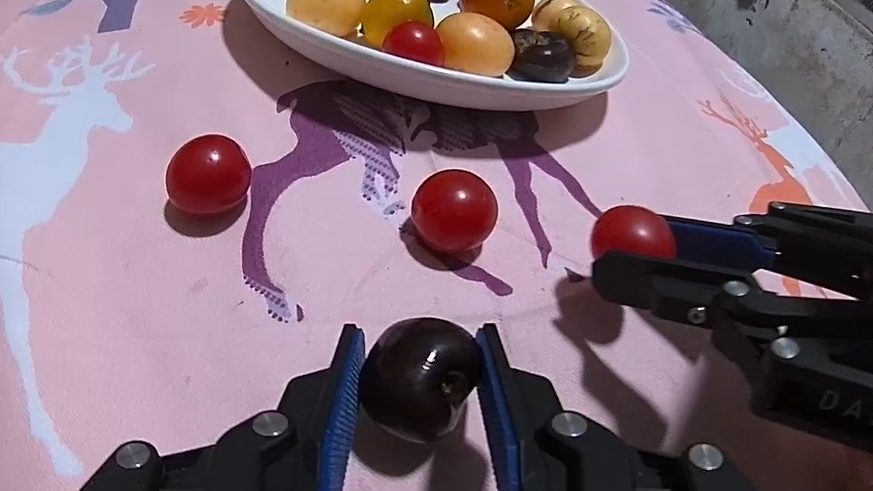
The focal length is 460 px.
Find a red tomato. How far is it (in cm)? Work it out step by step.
Location: (455, 208)
Edge pixels: (423, 241), (483, 181)
Size in the image = √((483 − 423)² + (241 − 181)²) = 85 px
True size ≈ 3.0 cm
Distance = focal length × true size / size in the image = 460 × 3.0 / 85 = 16.2 cm
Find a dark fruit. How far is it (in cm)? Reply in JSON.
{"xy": [417, 379], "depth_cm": 10.1}
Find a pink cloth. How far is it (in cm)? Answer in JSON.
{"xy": [42, 281], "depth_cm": 11.7}
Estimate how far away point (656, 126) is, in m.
0.274
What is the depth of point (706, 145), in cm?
27.9
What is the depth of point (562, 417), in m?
0.078
